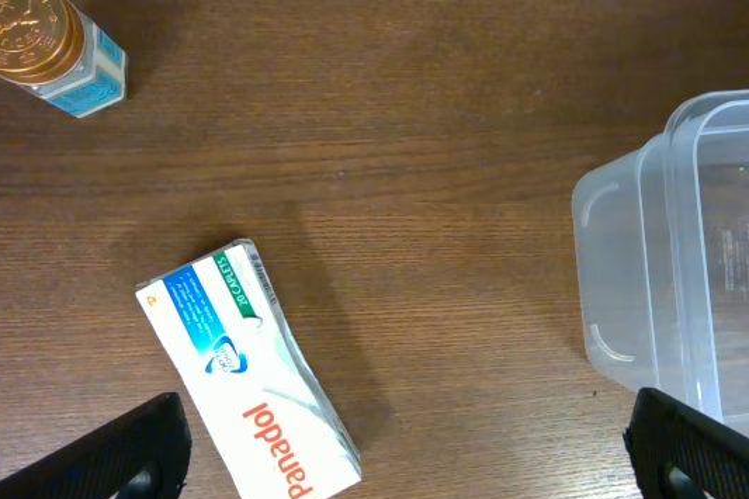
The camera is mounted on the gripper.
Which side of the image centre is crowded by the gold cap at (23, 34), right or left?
left

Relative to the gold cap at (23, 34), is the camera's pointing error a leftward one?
no

